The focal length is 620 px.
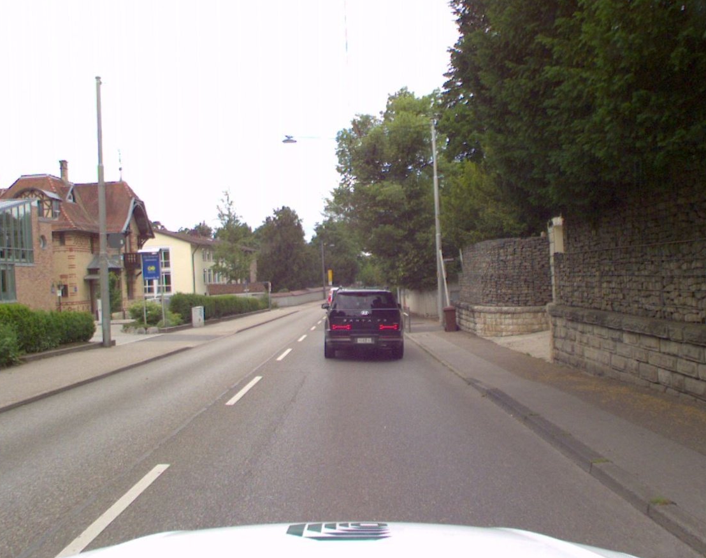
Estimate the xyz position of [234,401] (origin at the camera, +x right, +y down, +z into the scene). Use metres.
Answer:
(-1.72, 1.73, 8.75)

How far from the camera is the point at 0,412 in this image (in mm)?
9110

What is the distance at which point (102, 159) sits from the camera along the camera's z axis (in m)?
20.4

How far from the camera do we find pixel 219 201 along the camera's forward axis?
78261 mm

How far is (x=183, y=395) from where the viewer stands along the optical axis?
9.67 metres

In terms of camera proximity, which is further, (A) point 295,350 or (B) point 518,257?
(B) point 518,257

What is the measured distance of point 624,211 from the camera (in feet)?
32.6

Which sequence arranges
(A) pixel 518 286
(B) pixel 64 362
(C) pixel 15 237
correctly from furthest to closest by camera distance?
(C) pixel 15 237, (A) pixel 518 286, (B) pixel 64 362

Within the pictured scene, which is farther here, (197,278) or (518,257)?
(197,278)

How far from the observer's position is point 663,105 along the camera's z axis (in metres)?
5.98

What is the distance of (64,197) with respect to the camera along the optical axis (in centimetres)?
4447

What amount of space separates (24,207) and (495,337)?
30.0 metres

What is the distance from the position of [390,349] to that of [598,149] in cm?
833

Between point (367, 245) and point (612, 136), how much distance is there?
30755mm

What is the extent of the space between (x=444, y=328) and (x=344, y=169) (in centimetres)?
1392

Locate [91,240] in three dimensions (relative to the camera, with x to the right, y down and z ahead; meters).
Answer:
(-19.61, -2.84, 45.26)

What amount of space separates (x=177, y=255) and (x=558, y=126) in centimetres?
7144

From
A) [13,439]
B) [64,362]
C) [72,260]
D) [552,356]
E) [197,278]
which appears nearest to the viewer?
[13,439]

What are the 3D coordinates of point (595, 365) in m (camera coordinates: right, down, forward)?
(3.98, 1.42, 10.41)

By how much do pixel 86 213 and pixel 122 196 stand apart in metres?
2.97

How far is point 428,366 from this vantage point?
13213 mm

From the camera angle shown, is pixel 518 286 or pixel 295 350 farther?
pixel 518 286

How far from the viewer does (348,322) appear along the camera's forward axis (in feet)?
45.2
